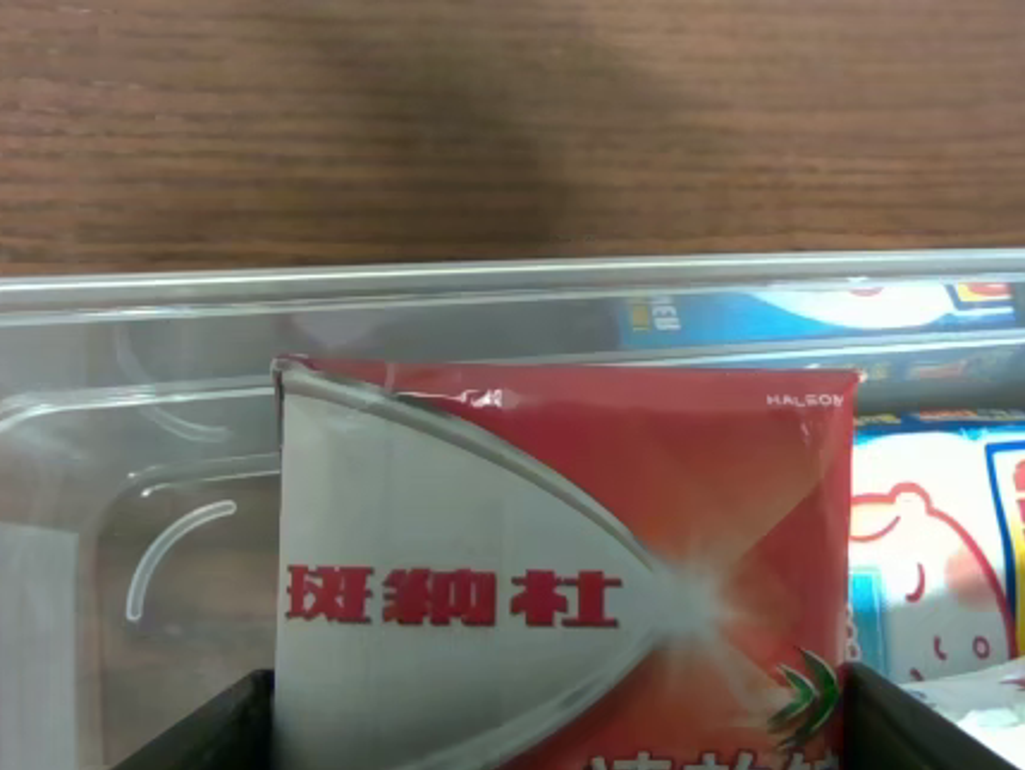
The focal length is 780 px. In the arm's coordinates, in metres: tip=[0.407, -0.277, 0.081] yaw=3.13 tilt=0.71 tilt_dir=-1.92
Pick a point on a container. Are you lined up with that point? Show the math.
Container: pixel (63, 646)
Spot straight below the gripper: (535, 706)
Offset right in the image ~ -0.077 m
Offset up in the image ~ 0.002 m
Image right, in the arm's axes = (cos(yaw), sin(yaw)) = (cos(3.13), sin(3.13)) = (-1.000, 0.012)
Image up, in the arm's axes = (-sin(yaw), cos(yaw)) = (-0.012, -1.000)
Move = offset right * image right + offset up * image up = -0.077 * (-1.000, 0.012) + 0.002 * (-0.012, -1.000) = (0.077, -0.003) m
Goal = tip + move = (0.407, -0.277) + (0.077, -0.003) = (0.484, -0.280) m
Length of the move = sqrt(0.077**2 + (-0.003)**2) = 0.077 m
Lined up (within 0.02 m)? 0.077 >= 0.02, so no
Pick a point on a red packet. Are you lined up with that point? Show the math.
Red packet: pixel (562, 596)
Spot straight below the gripper: (535, 706)
Offset right in the image ~ -0.002 m
Offset up in the image ~ 0.013 m
Image right, in the arm's axes = (cos(yaw), sin(yaw)) = (cos(3.13), sin(3.13)) = (-1.000, 0.012)
Image up, in the arm's axes = (-sin(yaw), cos(yaw)) = (-0.012, -1.000)
Move = offset right * image right + offset up * image up = -0.002 * (-1.000, 0.012) + 0.013 * (-0.012, -1.000) = (0.002, -0.013) m
Goal = tip + move = (0.407, -0.277) + (0.002, -0.013) = (0.409, -0.290) m
Length of the move = sqrt(0.002**2 + (-0.013)**2) = 0.013 m
Lined up (within 0.02 m)? 0.013 < 0.02, so yes
